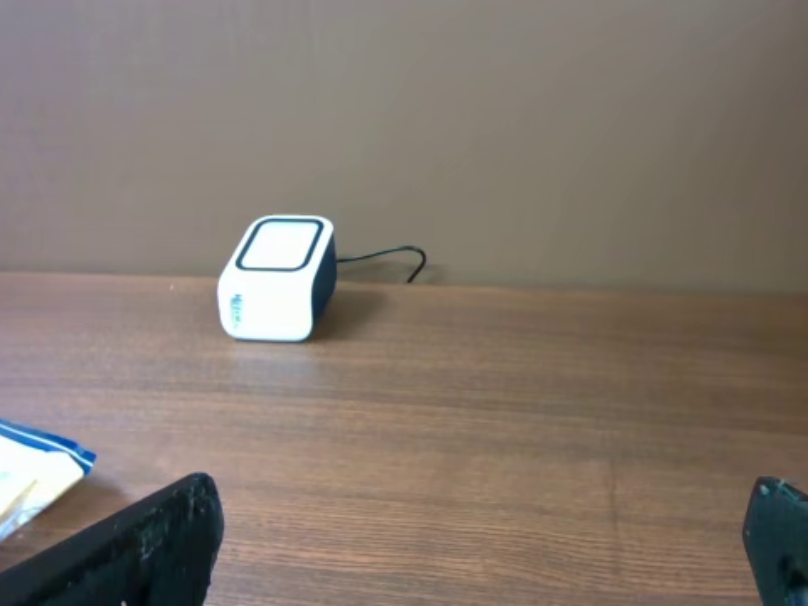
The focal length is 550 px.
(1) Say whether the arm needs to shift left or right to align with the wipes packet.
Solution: Left.
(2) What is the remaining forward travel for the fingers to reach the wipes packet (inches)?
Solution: 6.8 inches.
